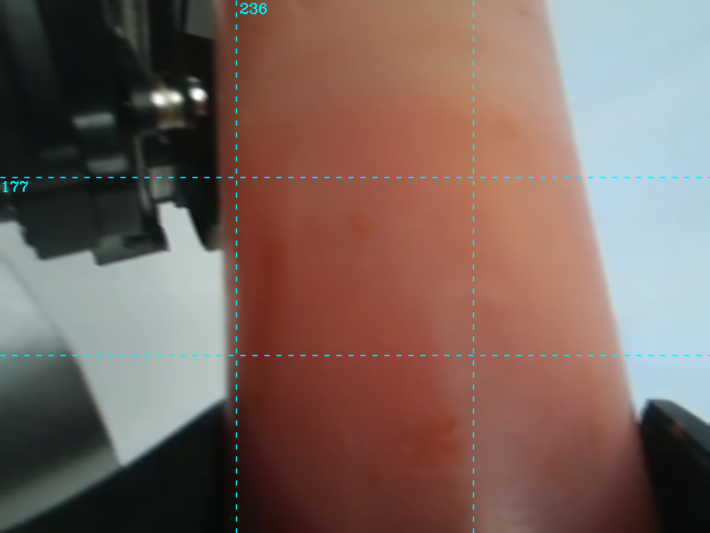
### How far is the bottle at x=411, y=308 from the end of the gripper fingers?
1.7 inches

